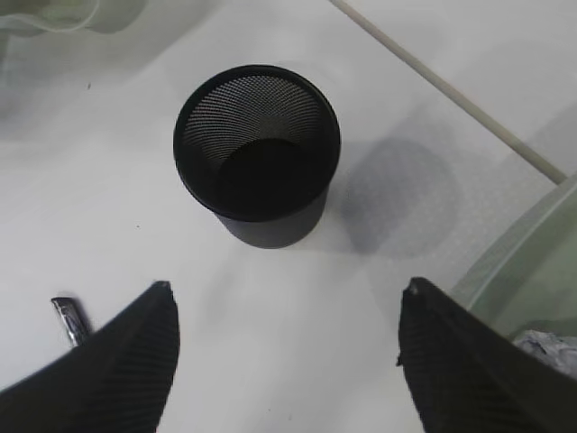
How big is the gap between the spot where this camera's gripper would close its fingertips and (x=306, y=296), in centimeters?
18.4

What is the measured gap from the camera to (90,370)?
76 mm

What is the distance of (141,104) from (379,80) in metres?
0.183

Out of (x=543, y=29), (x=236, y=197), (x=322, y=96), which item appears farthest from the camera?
(x=543, y=29)

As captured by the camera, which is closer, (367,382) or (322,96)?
(322,96)

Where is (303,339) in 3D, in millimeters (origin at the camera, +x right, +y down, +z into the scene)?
(8, 92, 293)

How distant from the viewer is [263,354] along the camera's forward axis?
29.1 centimetres

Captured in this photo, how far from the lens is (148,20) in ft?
1.176

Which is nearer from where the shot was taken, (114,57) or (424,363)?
(424,363)

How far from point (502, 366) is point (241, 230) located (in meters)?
0.183

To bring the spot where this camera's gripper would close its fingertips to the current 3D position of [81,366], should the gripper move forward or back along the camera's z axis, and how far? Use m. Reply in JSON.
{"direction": "back", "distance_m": 0.044}

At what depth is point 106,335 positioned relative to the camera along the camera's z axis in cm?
8.8

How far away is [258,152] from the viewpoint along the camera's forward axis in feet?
1.051

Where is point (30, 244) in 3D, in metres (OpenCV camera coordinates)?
(-0.183, 0.032, 0.314)

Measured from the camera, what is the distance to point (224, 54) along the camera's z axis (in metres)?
0.348

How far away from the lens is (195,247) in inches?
12.20

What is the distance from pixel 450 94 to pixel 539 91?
65 millimetres

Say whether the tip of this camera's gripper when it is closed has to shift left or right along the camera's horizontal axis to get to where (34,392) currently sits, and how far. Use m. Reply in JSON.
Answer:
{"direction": "left", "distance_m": 0.039}

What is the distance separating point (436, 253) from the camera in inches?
11.99

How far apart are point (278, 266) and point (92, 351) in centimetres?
22.6

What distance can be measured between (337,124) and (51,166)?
22.7 centimetres

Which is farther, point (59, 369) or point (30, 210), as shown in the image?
point (30, 210)

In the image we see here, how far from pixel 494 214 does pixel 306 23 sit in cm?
20.3

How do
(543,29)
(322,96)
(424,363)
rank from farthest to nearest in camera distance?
(543,29), (322,96), (424,363)

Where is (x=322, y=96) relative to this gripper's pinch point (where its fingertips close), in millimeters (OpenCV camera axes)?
(17, -78, 103)

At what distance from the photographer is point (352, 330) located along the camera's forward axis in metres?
0.293

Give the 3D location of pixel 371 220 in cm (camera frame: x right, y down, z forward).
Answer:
(5.7, 1.5, 31.2)
